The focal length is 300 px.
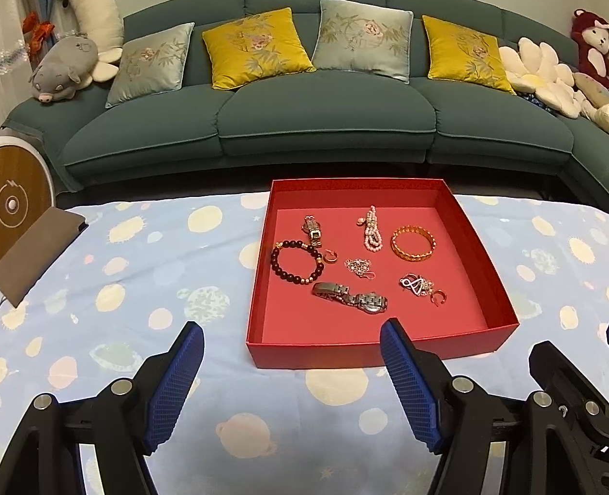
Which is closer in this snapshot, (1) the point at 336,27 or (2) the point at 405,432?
(2) the point at 405,432

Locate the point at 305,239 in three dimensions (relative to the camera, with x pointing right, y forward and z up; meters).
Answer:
(0.001, 0.372, 0.010)

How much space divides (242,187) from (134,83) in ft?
2.340

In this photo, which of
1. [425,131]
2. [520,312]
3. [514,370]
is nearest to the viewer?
[514,370]

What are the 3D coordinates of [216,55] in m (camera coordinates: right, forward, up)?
(-0.363, 1.037, 0.811)

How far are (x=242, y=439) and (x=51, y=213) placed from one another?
1.790ft

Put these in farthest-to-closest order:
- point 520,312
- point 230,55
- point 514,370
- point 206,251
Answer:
point 230,55, point 206,251, point 520,312, point 514,370

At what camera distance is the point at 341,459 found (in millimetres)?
190

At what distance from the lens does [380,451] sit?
0.631 ft

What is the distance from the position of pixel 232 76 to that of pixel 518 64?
1.365 metres

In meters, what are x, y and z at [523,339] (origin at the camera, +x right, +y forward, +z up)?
(0.236, 0.248, -0.097)

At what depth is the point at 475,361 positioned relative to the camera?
0.241 meters

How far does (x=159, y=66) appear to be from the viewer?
101.3 cm

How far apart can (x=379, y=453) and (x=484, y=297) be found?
0.630 ft

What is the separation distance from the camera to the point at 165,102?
0.953 metres

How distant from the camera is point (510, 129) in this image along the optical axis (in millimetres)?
809

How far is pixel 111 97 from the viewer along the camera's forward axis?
1056mm

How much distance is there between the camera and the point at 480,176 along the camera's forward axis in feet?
3.910

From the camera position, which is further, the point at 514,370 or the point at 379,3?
the point at 379,3

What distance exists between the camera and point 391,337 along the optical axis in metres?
0.100

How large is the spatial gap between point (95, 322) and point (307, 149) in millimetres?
781

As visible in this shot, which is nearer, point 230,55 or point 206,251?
point 206,251

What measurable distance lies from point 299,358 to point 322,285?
9.0cm
